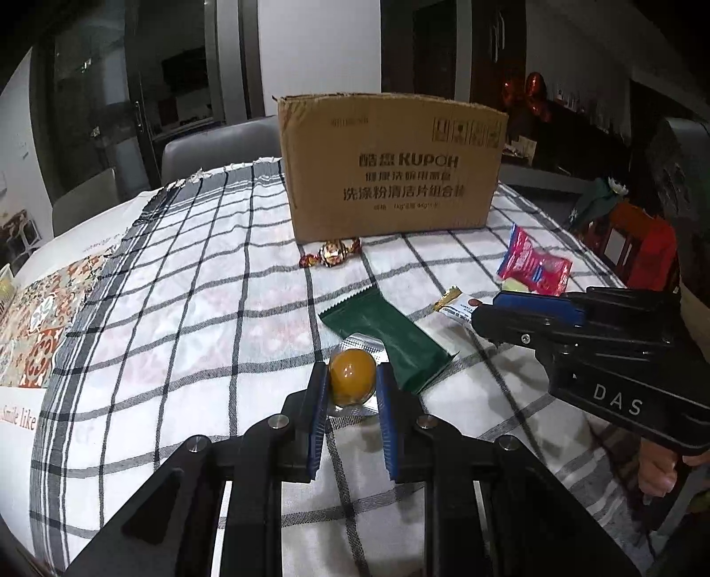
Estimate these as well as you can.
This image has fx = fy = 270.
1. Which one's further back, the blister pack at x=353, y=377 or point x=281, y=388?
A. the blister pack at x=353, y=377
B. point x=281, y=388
B
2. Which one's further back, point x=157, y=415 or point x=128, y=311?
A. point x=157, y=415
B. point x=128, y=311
B
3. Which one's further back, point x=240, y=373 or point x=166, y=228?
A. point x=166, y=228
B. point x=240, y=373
A
